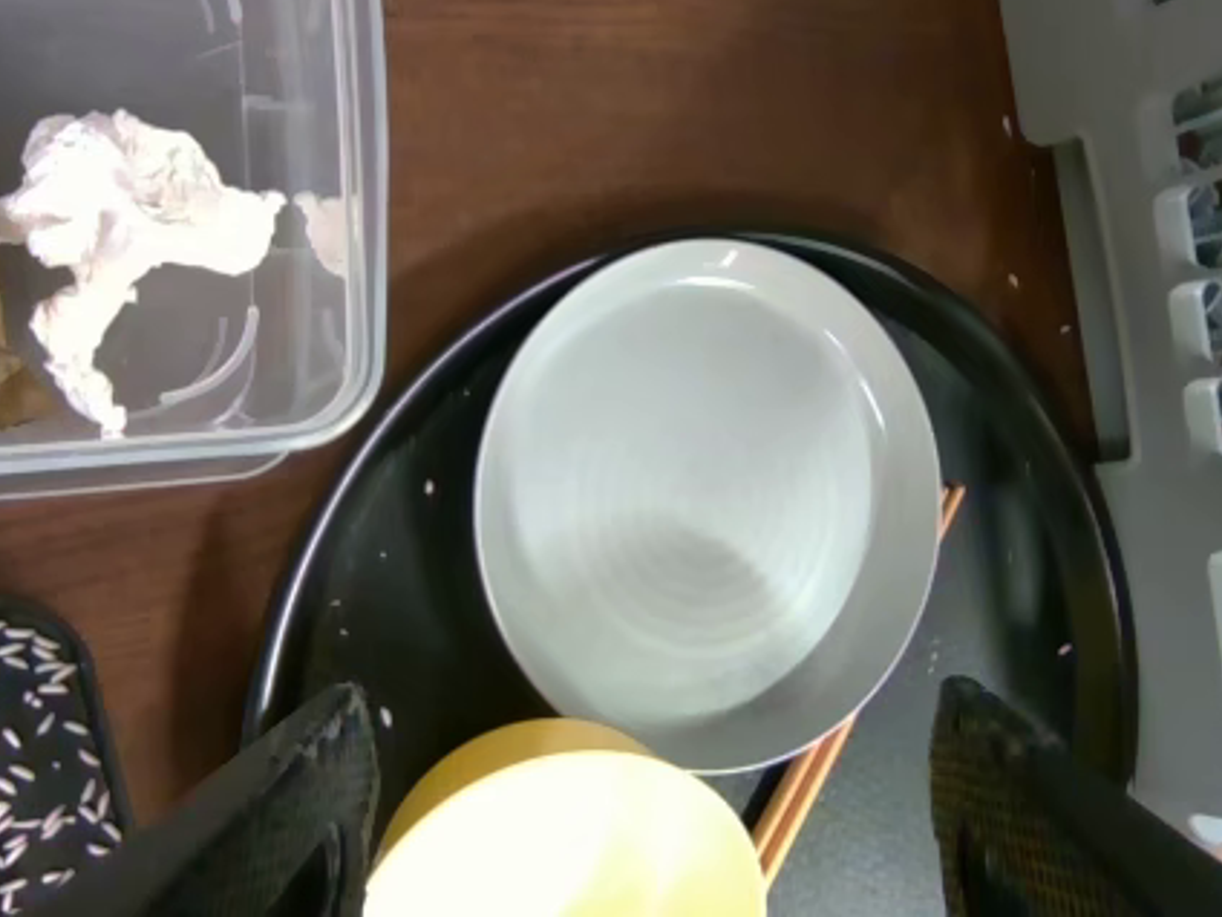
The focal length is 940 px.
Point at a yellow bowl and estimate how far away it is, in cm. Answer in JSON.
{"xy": [551, 826], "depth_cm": 26.9}
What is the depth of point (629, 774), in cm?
26.7
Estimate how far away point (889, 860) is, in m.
0.37
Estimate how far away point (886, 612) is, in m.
0.37
